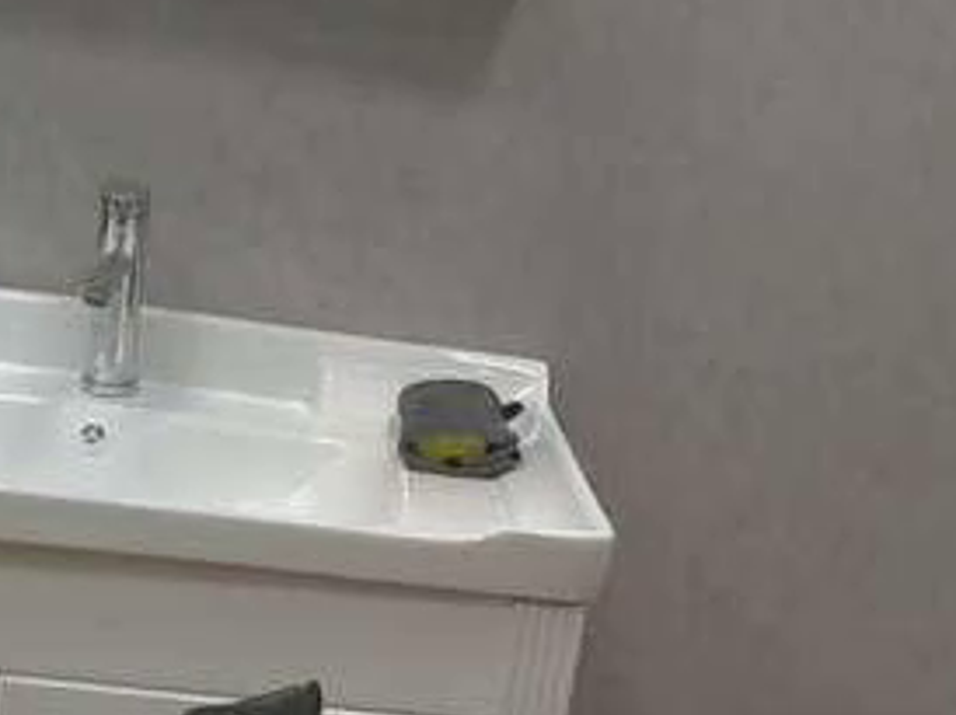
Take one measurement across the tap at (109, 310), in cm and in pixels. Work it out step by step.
Physical size ≈ 19.5 cm
Edges: (104, 396), (117, 184)
Apparent size = √((117 − 104)² + (396 − 184)²) = 212 px
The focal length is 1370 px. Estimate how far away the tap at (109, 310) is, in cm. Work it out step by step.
Depth = focal length × physical size / apparent size = 1370 × 19.5 / 212 = 126.0 cm
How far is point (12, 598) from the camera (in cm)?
87.4
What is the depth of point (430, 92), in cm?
128.9
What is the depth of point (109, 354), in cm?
123.1
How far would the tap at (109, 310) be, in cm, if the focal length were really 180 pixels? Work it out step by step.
Depth = focal length × physical size / apparent size = 180 × 19.5 / 212 = 16.6 cm
